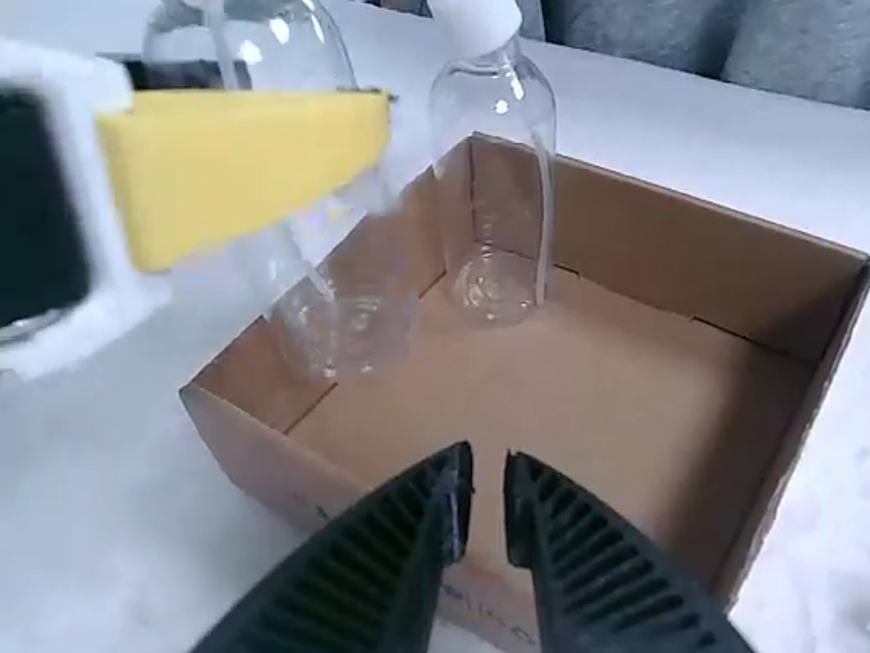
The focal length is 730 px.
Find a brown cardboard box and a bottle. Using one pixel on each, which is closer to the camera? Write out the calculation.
Brown cardboard box: at (666, 382), depth ≈ 28.7 cm
Bottle: at (489, 93), depth ≈ 22.5 cm
Compare the depths: 22.5 < 28.7
Answer: bottle
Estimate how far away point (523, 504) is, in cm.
12.3
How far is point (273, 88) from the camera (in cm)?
15.7
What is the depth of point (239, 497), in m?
0.260
